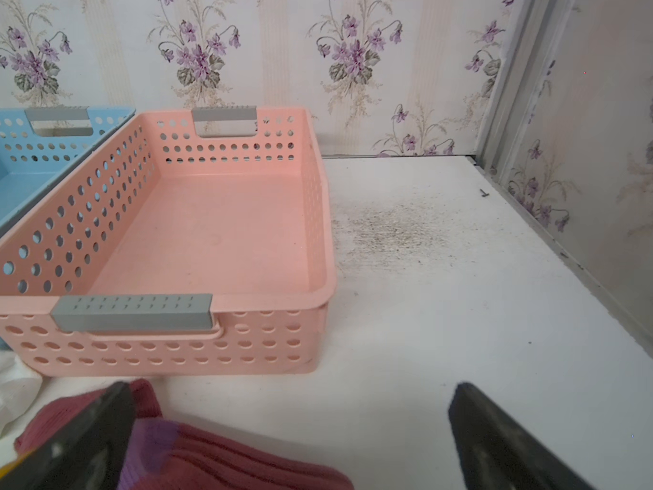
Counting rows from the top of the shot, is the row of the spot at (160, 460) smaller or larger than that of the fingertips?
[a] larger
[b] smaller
[a]

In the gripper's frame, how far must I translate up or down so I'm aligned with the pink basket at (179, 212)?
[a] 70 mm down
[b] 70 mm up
[a]

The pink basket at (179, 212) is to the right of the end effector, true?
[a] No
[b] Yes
[a]

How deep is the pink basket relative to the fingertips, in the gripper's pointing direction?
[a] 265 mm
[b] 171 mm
[a]

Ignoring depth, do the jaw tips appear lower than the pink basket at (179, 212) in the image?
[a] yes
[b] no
[a]

